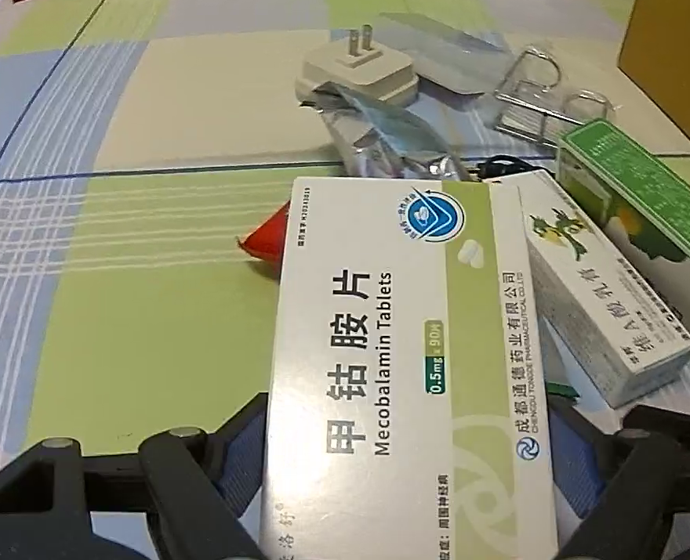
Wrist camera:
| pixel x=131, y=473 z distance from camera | 94 mm |
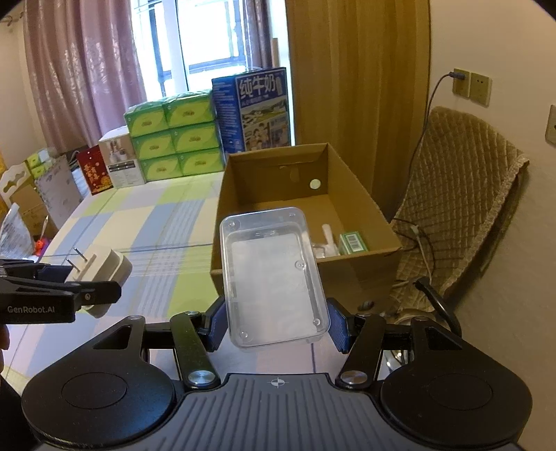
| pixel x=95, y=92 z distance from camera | 1201 mm |
